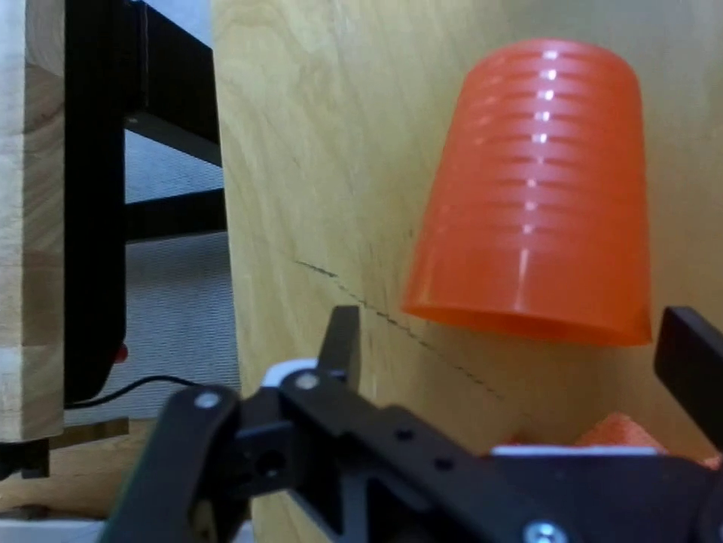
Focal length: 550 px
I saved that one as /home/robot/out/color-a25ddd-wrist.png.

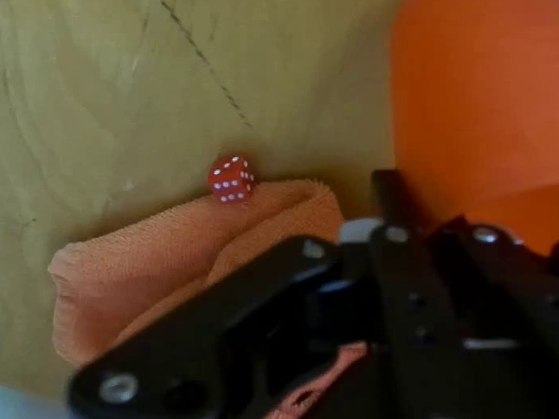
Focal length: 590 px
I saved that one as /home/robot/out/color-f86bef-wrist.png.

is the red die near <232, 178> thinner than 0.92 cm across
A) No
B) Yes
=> A)
